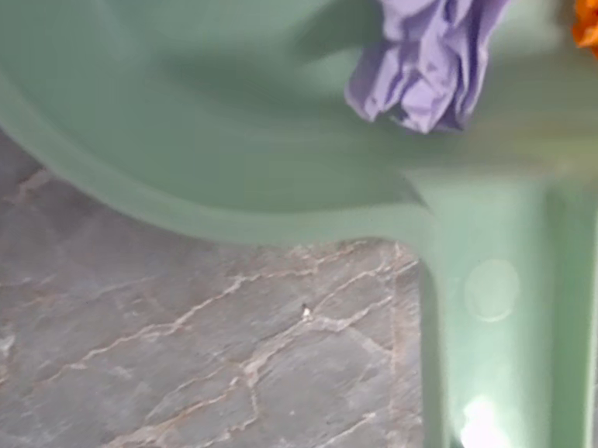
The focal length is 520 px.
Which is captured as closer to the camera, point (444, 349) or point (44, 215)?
point (444, 349)

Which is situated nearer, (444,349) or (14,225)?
(444,349)

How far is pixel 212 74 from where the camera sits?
0.101 m

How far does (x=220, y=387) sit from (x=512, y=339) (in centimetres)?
8.9

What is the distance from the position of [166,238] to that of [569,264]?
0.288 ft

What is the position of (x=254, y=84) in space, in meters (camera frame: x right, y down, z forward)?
(-0.007, -0.024, 0.101)

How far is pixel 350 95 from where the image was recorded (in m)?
0.097

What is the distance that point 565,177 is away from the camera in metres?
0.078

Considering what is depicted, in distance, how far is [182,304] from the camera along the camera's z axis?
13.7 centimetres

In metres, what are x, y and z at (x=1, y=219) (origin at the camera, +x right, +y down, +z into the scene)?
(-0.059, -0.001, 0.127)

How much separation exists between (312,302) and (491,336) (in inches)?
2.35

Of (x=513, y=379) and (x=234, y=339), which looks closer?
(x=513, y=379)

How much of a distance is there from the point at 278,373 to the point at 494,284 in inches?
3.17

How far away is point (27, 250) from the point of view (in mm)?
130

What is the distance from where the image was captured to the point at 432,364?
8.0cm

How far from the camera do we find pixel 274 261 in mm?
131

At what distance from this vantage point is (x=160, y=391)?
5.95 inches

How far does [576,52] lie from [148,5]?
79 millimetres

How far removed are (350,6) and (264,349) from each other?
85 millimetres

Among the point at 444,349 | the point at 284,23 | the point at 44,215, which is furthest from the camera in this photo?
the point at 44,215

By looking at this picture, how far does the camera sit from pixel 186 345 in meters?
0.143

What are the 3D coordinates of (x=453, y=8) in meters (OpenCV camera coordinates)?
(0.028, -0.036, 0.090)

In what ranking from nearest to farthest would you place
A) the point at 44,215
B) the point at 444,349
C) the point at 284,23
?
the point at 444,349 → the point at 284,23 → the point at 44,215
